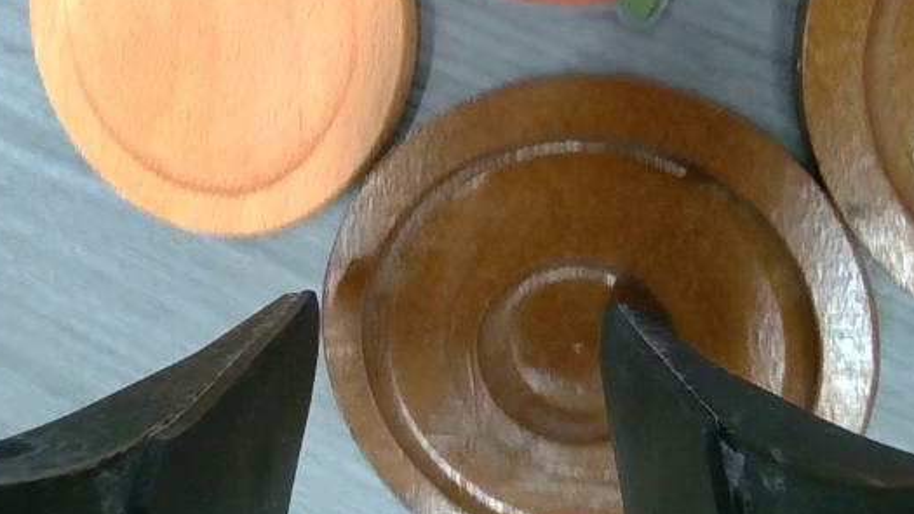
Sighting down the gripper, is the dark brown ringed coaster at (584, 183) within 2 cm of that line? No
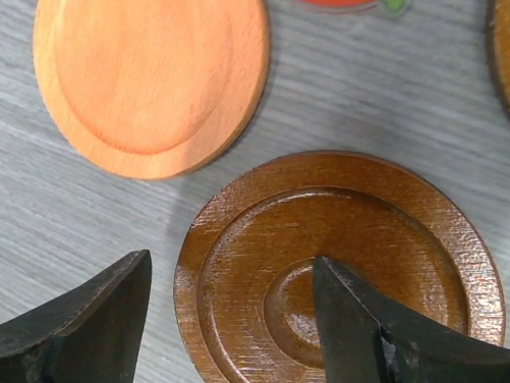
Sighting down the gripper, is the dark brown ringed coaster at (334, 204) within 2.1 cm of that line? No
